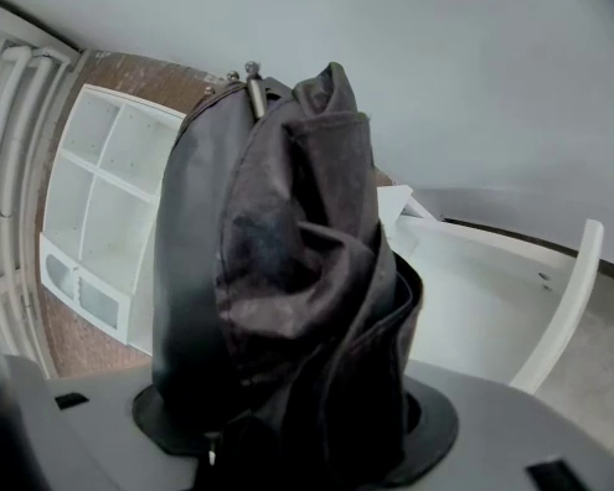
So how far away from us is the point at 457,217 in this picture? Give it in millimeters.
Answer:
It's roughly 851 millimeters from the lens.
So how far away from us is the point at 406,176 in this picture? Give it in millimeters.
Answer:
It's roughly 858 millimeters from the lens.
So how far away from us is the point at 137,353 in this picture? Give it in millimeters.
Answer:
It's roughly 950 millimeters from the lens.
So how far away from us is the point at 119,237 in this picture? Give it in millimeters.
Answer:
It's roughly 712 millimeters from the lens.
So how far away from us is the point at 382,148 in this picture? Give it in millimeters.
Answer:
It's roughly 757 millimeters from the lens.
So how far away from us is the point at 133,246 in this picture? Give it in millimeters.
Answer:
It's roughly 743 millimeters from the lens.
